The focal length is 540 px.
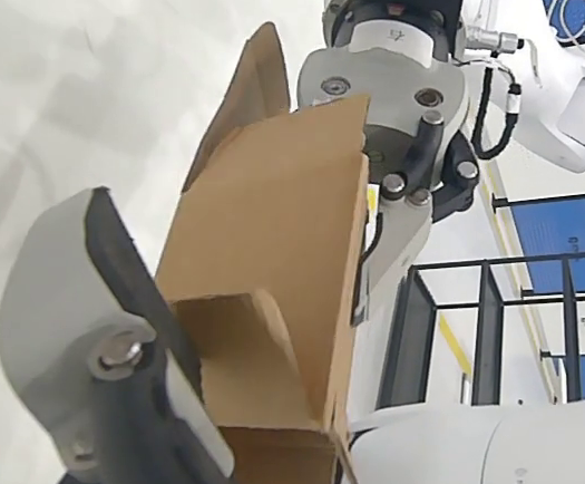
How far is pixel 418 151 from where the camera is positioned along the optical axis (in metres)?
0.193

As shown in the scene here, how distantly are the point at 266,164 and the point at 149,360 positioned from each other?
0.110 meters

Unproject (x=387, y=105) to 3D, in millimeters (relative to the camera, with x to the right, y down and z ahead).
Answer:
(36, -54, 207)

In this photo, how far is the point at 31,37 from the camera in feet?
1.044

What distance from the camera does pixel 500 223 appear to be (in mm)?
3871

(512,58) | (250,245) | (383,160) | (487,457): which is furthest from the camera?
(487,457)

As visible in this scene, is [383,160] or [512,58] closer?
[383,160]

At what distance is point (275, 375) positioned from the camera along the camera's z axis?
0.425ft

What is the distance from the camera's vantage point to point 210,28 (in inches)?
17.73

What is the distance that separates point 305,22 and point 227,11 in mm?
150

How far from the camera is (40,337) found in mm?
87

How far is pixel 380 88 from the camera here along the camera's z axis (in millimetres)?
212

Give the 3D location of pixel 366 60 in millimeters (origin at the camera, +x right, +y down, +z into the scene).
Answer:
(30, -76, 221)

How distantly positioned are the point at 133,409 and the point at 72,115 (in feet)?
0.978

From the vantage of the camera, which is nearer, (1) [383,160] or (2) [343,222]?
(2) [343,222]

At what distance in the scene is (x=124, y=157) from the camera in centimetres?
37.3

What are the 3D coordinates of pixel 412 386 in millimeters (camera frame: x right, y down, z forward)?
(493, 604, 2216)

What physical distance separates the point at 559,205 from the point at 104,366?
13.335 ft

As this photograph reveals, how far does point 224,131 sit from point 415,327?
219.8cm

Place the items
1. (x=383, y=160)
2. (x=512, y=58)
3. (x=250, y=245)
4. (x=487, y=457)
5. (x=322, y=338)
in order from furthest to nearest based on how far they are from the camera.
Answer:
(x=487, y=457)
(x=512, y=58)
(x=383, y=160)
(x=250, y=245)
(x=322, y=338)

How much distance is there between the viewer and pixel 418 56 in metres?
0.220

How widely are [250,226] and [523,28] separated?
224 millimetres
